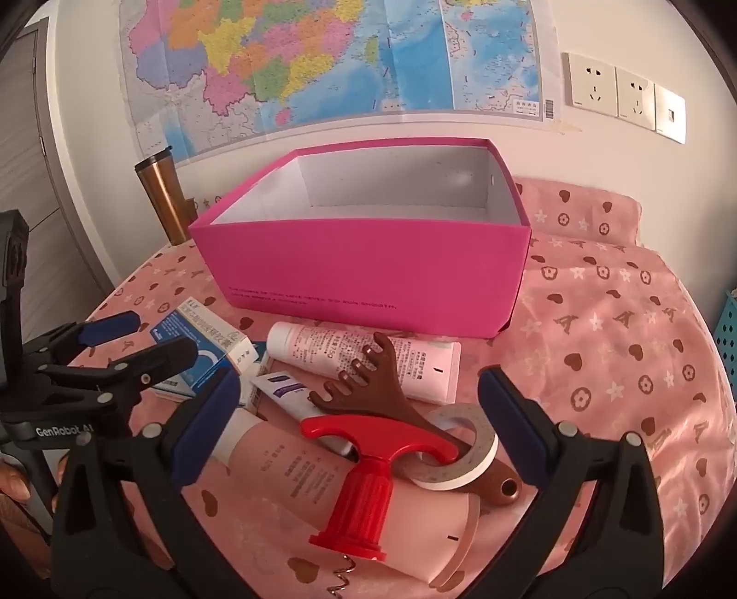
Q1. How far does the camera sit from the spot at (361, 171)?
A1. 39.3 cm.

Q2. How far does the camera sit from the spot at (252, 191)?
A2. 32.4 cm.

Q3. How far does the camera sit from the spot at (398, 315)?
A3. 22.5 cm.

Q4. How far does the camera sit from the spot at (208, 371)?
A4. 17.7 cm.

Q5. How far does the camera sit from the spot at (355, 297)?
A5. 22.6 cm.

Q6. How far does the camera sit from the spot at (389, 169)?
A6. 37.8 cm.

